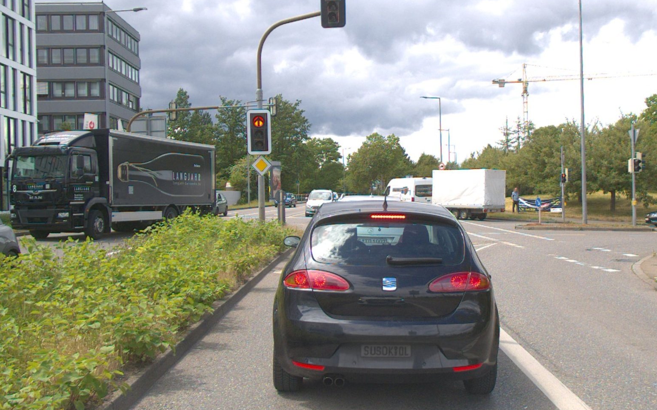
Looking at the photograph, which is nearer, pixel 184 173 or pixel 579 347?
pixel 579 347

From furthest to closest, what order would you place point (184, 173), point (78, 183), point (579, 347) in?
point (184, 173) → point (78, 183) → point (579, 347)

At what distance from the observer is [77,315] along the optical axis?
19.6 ft

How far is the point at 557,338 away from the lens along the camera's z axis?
738 cm

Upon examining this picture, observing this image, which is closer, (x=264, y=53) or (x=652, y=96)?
(x=264, y=53)

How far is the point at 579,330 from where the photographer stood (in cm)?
786

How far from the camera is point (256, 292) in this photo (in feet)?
34.9

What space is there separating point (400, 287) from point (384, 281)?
0.42ft

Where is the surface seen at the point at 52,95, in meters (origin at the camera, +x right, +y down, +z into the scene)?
(-28.86, -10.92, 73.35)

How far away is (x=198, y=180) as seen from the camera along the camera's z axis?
28561 millimetres

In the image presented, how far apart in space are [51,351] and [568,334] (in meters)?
5.32

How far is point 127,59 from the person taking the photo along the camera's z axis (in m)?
80.9

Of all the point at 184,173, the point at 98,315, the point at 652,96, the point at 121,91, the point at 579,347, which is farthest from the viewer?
the point at 121,91

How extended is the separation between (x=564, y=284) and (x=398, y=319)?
25.9ft

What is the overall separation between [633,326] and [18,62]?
174 feet

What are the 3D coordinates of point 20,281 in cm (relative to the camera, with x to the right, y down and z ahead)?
(-341, 81, 782)

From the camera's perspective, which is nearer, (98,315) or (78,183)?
(98,315)

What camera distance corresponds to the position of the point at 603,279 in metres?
12.6

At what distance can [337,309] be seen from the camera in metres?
4.83

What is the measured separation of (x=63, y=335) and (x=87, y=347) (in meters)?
0.56

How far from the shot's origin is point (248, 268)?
10984 millimetres

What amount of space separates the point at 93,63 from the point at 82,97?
599 centimetres

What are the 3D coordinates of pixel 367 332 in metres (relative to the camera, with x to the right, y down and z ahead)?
(0.27, 0.83, 4.72)
